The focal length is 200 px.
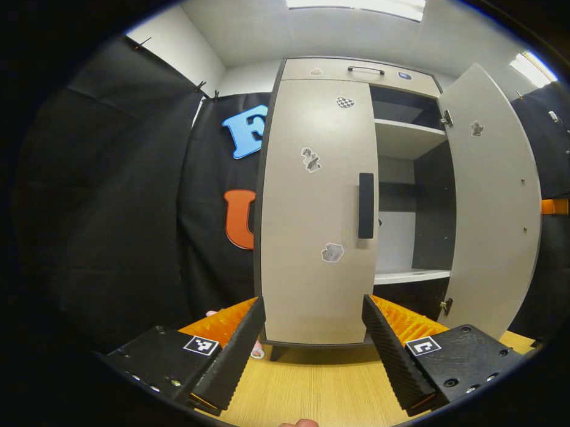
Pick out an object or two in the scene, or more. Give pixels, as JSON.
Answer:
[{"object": "desk", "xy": [315, 389]}]

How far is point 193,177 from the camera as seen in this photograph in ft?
2.773

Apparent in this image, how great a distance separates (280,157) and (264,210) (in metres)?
0.132

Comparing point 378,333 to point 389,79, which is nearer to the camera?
point 378,333

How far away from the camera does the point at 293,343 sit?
39.9cm

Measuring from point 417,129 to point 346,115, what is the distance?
0.643ft

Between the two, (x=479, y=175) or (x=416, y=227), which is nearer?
(x=479, y=175)

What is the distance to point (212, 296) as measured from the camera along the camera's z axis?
870 mm

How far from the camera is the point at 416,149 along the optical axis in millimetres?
500

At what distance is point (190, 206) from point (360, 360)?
0.961m

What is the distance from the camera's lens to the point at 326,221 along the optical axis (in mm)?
392

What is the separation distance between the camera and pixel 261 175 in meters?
0.410

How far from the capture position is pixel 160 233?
69.6 cm

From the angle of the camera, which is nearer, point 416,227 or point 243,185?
point 416,227

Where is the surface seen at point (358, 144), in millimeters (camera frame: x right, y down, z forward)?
(156, -175, 385)

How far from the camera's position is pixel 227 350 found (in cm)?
7.0

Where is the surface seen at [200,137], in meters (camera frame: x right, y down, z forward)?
(-0.451, -0.434, 0.872)

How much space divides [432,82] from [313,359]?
1081 millimetres
